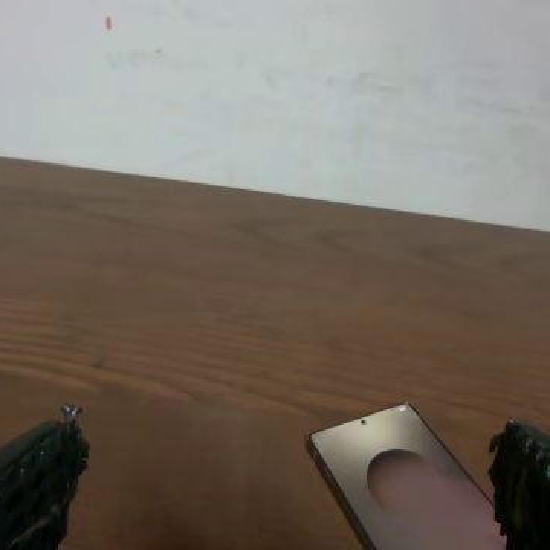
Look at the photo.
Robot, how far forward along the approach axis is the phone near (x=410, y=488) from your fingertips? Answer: About 12.5 cm.
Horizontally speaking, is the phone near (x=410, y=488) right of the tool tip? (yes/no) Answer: Yes.
